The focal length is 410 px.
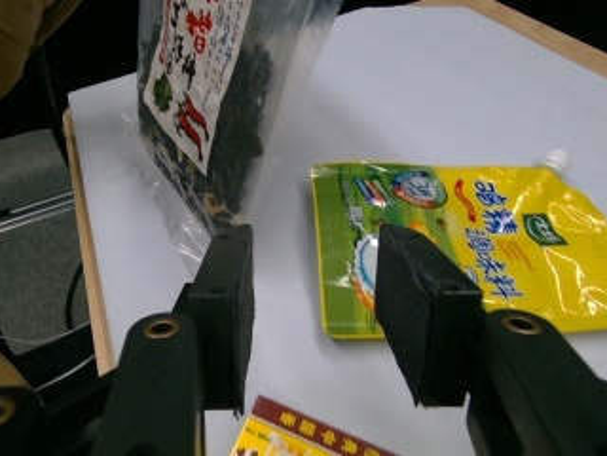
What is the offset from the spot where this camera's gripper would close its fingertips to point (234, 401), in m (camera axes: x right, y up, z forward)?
(-0.015, -0.025, -0.038)

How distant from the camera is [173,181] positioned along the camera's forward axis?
0.346 meters

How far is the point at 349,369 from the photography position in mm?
246

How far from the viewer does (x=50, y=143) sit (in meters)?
1.478

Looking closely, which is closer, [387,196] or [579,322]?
[579,322]

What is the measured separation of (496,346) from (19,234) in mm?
1451

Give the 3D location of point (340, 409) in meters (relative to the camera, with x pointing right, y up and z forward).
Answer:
(0.020, -0.102, 0.232)

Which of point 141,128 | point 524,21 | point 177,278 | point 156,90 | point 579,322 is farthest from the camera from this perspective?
point 524,21

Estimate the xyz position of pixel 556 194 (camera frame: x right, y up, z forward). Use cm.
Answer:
(18.5, 2.4, 31.1)

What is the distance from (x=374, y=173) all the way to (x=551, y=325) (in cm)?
26.5

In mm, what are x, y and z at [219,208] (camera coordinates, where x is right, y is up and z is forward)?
(-60, 14, 291)

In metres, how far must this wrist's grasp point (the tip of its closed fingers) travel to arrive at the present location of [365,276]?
0.157

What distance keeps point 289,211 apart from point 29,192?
4.401 feet

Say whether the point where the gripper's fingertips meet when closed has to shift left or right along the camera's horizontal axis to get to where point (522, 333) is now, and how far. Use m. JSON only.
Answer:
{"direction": "right", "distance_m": 0.032}

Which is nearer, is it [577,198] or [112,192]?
[577,198]

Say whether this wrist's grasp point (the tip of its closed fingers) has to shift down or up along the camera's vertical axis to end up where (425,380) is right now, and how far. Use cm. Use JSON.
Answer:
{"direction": "down", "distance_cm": 2.2}

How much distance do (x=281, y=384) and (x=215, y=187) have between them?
13.9 cm

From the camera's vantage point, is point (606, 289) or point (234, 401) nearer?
point (234, 401)

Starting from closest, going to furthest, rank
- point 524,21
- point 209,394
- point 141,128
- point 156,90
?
1. point 209,394
2. point 156,90
3. point 141,128
4. point 524,21

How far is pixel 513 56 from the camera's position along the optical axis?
18.07 inches

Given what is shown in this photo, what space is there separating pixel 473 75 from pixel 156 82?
12.59 inches

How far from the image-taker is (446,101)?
16.21 inches

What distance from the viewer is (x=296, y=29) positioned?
19.8 cm

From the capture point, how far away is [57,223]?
1.233 m

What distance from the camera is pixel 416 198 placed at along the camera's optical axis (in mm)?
304

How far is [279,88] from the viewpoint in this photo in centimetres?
21.6

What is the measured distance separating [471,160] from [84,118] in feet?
1.255
